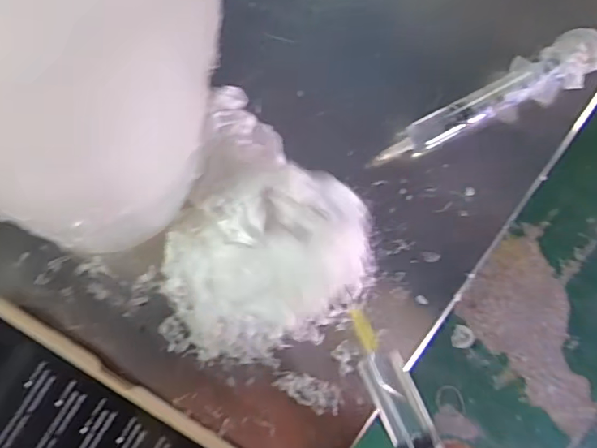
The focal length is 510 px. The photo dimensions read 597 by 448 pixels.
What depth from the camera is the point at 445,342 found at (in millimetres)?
1071

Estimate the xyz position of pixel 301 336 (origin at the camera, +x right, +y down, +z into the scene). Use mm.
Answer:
(0, 59, 265)

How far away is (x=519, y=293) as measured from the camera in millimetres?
1158

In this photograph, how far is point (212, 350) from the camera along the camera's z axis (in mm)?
254

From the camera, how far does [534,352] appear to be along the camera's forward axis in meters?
1.150

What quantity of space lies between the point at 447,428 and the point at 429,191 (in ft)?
3.028

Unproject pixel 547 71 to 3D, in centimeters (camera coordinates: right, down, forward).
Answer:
(13.1, -8.1, 30.2)

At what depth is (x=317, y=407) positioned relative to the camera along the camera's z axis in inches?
10.45

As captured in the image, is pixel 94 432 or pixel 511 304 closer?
pixel 94 432

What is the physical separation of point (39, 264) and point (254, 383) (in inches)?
4.93

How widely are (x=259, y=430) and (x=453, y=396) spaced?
91.1 cm

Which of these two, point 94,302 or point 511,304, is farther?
point 511,304

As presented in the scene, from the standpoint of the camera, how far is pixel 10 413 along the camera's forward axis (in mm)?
208

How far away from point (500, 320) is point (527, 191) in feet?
2.946

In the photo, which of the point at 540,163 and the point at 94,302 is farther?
the point at 540,163

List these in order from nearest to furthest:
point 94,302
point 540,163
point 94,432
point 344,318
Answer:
1. point 94,432
2. point 94,302
3. point 344,318
4. point 540,163

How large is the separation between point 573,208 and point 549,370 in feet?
1.134

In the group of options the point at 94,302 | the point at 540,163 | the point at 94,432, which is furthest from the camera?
the point at 540,163

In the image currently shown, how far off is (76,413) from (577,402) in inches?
46.55

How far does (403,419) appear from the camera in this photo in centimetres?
20.4

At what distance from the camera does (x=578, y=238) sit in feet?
3.952

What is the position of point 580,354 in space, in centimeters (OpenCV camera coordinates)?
(58.5, 28.0, 118.0)

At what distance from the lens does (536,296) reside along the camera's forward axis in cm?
116.1
